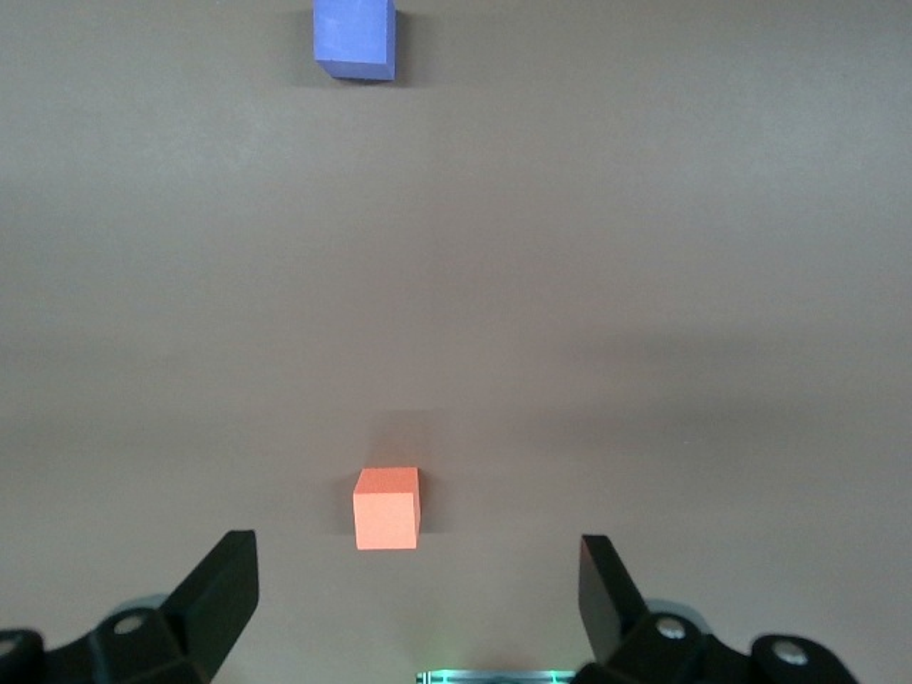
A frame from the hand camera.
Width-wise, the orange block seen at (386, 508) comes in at 7 cm.
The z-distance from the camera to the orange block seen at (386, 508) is 55 cm.
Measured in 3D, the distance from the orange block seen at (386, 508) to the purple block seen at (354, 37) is 43 cm.
